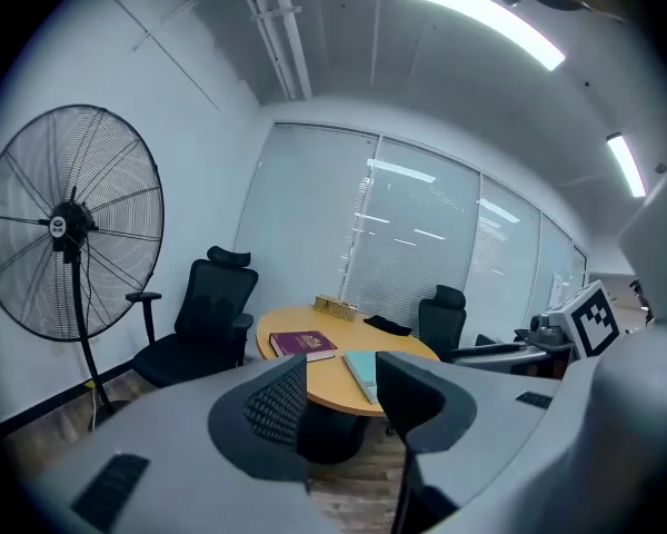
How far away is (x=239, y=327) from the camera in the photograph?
2.075ft

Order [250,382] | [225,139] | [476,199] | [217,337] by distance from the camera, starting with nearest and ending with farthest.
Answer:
[250,382]
[217,337]
[225,139]
[476,199]

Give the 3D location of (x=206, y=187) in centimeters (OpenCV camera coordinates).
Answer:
(-100.1, -63.1, 108.2)

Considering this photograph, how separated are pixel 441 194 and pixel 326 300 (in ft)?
4.43

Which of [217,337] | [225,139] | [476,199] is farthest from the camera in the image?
[476,199]

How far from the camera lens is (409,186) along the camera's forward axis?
129.8 cm

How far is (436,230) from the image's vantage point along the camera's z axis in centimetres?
129.0

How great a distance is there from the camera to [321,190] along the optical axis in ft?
4.45

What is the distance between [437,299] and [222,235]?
1.87 metres

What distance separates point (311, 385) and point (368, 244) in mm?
1116

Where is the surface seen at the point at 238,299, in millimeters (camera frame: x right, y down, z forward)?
(-658, 223, 1067)

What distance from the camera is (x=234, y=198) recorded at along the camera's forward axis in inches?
53.42

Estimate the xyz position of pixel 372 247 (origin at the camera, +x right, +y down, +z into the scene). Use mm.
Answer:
(320, -160, 1341)

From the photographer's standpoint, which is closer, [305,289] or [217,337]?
[217,337]

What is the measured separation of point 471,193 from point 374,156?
3.251 feet

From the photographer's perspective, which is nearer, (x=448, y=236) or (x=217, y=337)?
(x=217, y=337)

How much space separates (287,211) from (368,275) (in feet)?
2.85

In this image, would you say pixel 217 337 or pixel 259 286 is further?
pixel 259 286

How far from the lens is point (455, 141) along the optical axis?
1.23m

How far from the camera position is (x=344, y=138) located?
133.2 centimetres

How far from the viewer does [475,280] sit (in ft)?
4.16

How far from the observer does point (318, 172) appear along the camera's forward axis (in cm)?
135.5

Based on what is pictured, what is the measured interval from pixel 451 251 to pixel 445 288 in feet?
1.14
